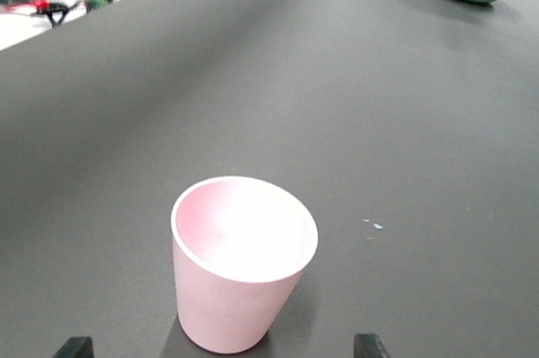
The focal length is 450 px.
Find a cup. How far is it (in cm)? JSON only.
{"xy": [242, 262], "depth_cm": 27.9}
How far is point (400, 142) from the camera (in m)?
0.501
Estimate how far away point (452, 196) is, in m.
0.435
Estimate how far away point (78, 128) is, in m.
0.405
